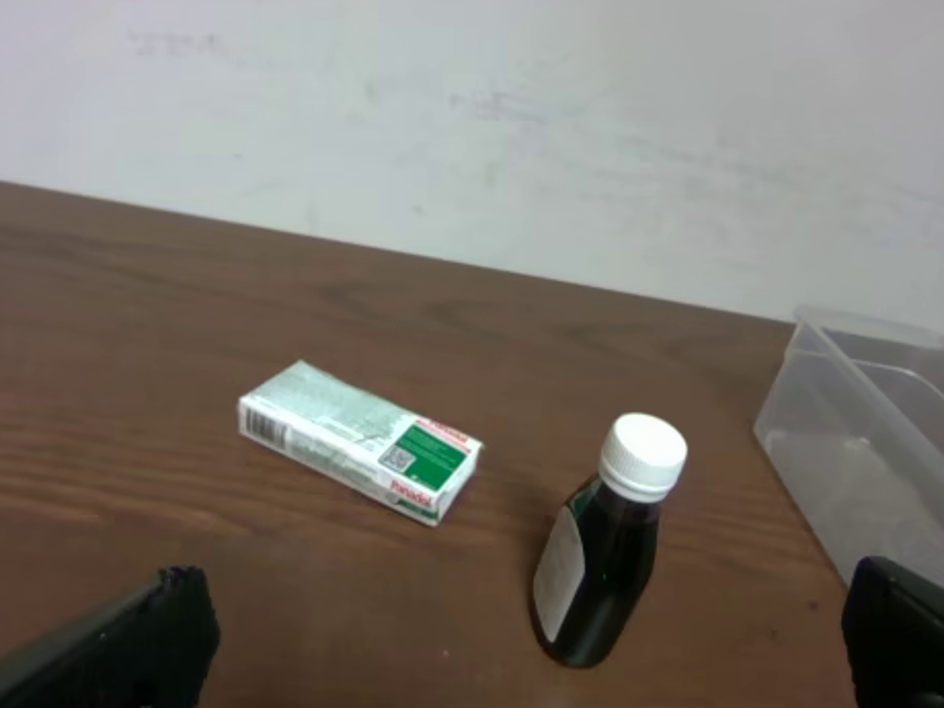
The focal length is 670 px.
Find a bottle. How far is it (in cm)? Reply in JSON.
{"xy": [598, 557], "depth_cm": 26.1}
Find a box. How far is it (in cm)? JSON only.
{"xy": [382, 450], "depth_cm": 33.6}
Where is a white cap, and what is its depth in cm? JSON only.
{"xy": [643, 454], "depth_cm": 24.3}
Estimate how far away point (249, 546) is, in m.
0.30
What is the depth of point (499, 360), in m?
0.49
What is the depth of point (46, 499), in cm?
29.7
